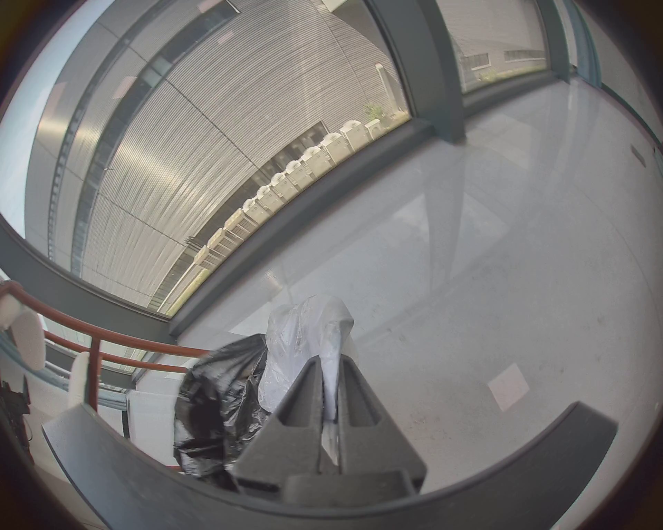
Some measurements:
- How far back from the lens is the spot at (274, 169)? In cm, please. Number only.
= 48.2
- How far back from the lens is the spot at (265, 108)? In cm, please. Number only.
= 35.2
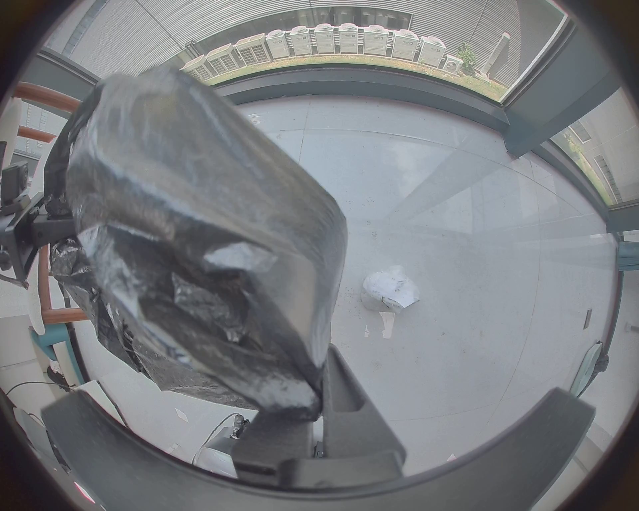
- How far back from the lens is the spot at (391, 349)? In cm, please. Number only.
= 37.6
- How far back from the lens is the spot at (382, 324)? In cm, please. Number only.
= 38.0
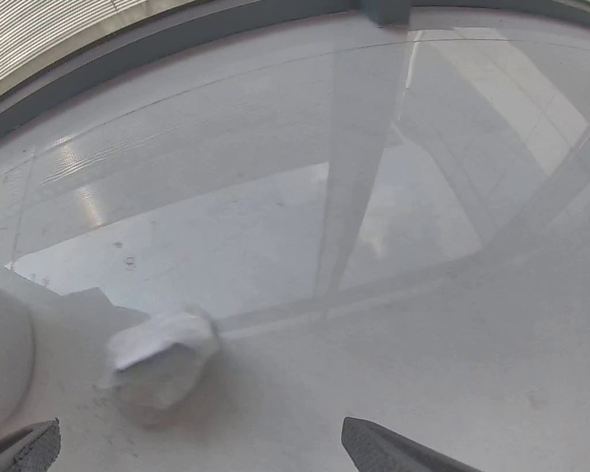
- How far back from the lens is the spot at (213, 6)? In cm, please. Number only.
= 47.6
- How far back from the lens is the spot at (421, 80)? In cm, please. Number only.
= 42.3
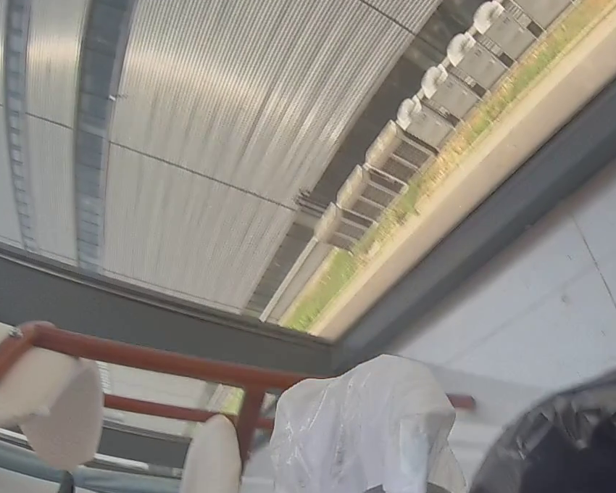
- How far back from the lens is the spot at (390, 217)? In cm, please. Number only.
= 74.8
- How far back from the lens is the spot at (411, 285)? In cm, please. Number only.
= 81.3
